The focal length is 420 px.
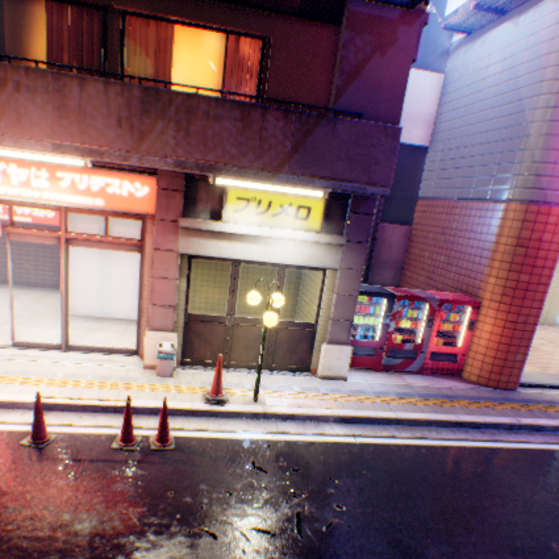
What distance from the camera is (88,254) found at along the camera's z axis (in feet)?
38.1

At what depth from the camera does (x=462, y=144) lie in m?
12.6

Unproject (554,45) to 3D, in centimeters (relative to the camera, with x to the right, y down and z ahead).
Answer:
(580, -489, 985)

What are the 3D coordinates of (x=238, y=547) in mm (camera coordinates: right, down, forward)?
(-497, 3262, 4766)

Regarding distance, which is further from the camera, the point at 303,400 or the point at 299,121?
the point at 303,400

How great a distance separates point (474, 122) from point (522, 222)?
3.52 meters

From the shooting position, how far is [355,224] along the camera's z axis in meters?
9.25

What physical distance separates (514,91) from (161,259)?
916 cm

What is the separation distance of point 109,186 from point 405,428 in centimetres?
760

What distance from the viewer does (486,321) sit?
10.7 meters

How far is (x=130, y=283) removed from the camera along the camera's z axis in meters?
12.0

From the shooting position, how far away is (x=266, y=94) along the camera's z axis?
8832 mm

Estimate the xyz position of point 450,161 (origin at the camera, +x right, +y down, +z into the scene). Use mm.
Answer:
(4953, -3361, 13019)

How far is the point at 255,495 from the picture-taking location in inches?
226

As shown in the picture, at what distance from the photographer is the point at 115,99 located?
714 cm

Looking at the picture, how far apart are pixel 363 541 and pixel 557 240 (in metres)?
8.34

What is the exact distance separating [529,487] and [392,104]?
706 cm

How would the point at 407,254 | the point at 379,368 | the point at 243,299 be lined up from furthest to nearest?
the point at 407,254 > the point at 243,299 > the point at 379,368

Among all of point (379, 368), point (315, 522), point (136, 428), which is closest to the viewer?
point (315, 522)

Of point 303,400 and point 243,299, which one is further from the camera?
point 243,299

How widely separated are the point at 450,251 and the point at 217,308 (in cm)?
685

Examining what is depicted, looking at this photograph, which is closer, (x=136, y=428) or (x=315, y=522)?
(x=315, y=522)

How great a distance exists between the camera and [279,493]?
5.85 m
